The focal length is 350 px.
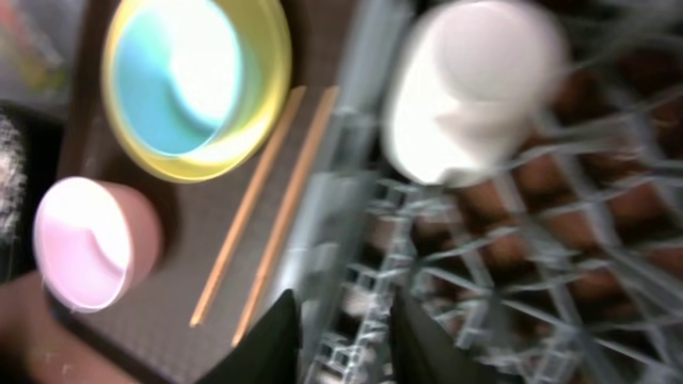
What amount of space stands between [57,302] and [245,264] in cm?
25.8

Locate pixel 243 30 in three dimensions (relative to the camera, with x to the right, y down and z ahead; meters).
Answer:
(-0.072, -0.123, 0.264)

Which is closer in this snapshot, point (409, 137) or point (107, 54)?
point (409, 137)

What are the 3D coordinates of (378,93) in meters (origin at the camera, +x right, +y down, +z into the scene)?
(0.022, -0.054, 0.191)

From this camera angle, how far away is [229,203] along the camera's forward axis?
11.96 inches

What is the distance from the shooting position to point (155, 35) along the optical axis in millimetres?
280

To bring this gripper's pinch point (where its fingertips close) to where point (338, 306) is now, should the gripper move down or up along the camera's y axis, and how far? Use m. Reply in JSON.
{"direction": "down", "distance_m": 0.056}

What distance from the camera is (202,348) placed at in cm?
33.1

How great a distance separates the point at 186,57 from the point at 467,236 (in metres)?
0.274

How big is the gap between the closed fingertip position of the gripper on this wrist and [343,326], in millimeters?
192

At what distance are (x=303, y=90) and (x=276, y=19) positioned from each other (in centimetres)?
5.5

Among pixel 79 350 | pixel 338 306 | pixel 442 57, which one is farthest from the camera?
pixel 79 350

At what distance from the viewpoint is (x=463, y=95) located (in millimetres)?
130

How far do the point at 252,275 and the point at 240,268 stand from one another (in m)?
0.013

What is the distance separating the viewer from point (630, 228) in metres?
0.202

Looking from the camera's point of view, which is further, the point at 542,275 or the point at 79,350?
the point at 79,350

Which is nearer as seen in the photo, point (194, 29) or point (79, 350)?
point (194, 29)

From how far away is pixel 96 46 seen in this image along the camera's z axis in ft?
1.102

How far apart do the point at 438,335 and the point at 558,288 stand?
0.188m

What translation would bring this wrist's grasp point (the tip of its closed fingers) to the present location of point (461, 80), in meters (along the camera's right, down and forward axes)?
(0.047, -0.076, 0.036)

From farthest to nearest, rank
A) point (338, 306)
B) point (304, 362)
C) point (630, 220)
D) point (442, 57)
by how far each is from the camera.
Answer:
point (338, 306) > point (304, 362) > point (630, 220) > point (442, 57)

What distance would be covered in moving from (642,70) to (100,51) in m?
0.437

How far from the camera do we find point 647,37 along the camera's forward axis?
0.190 meters

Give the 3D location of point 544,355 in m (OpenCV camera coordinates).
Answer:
(0.131, 0.104, 0.217)

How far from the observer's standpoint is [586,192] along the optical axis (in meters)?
0.207

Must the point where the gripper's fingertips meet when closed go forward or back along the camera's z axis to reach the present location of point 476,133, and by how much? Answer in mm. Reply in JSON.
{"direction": "forward", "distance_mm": 50}

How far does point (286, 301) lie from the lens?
0.084 m
